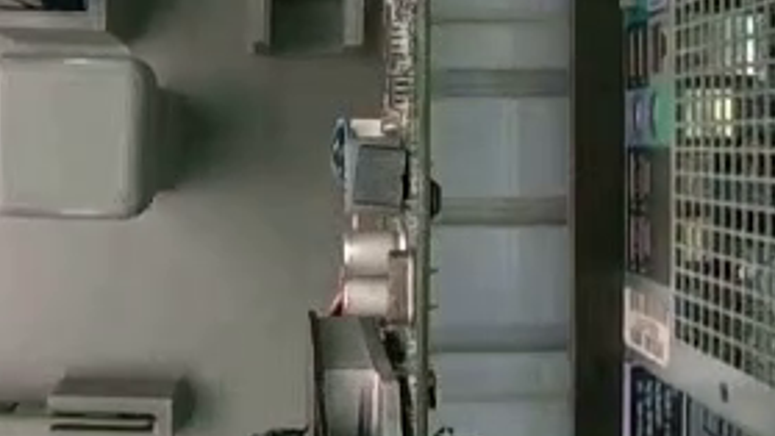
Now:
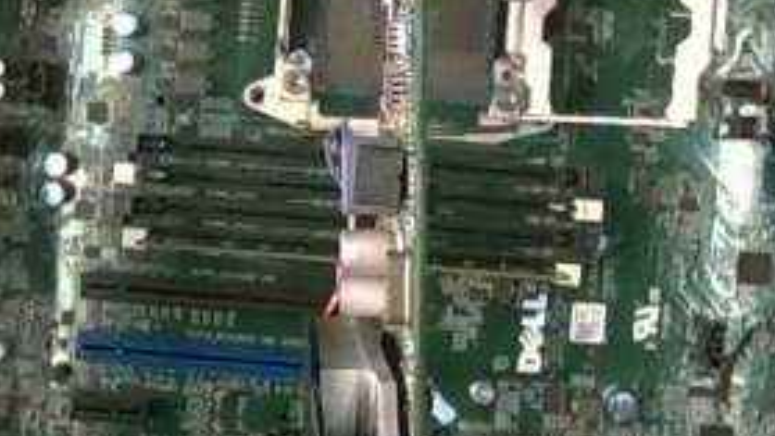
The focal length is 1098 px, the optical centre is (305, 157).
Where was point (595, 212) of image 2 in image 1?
out of view
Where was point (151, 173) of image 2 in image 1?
out of view
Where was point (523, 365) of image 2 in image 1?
out of view
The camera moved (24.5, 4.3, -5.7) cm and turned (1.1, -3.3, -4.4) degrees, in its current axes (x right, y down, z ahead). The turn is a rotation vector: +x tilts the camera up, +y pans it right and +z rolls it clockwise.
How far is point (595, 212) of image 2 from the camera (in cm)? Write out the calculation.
Same point in image 1: out of view, so can't triangulate
Depth by eye ~ 34.4 cm
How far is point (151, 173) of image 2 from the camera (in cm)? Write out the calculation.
Same point in image 1: out of view, so can't triangulate
Depth by eye ~ 36.0 cm
